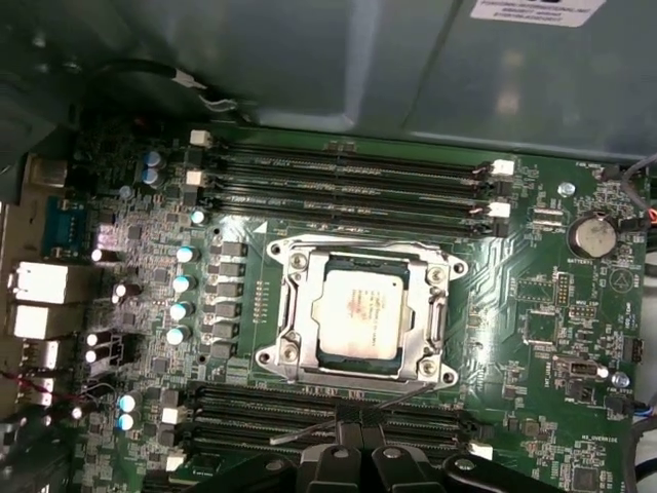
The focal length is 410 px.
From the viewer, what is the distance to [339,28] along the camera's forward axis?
0.420 ft

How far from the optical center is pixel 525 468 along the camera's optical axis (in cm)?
20.4

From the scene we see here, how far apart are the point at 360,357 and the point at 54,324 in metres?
0.146

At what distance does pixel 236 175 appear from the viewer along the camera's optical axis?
8.27 inches

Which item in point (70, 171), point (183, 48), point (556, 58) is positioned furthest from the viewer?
point (70, 171)

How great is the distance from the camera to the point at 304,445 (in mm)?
201

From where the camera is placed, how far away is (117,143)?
21.4 centimetres

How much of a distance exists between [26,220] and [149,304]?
6.8cm

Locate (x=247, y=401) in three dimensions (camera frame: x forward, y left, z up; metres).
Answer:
(0.204, 0.040, -0.075)

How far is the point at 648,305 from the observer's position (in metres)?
0.221

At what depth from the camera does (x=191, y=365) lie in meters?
0.209

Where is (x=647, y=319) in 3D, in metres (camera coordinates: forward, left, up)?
(0.221, -0.176, -0.037)

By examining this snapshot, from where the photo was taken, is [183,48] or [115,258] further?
[115,258]

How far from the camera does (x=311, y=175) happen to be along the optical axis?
209 mm

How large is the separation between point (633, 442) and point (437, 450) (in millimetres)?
93

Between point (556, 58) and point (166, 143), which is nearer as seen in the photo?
point (556, 58)

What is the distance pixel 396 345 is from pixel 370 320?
0.059 ft

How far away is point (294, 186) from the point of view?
0.210 meters

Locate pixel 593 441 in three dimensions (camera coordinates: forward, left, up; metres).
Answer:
(0.204, -0.136, -0.096)

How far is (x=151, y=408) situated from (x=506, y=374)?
0.601 ft

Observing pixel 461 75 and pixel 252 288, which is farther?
pixel 252 288

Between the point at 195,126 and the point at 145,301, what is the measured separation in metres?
0.095

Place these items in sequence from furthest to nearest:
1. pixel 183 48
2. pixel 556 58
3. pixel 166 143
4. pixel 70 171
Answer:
1. pixel 166 143
2. pixel 70 171
3. pixel 183 48
4. pixel 556 58
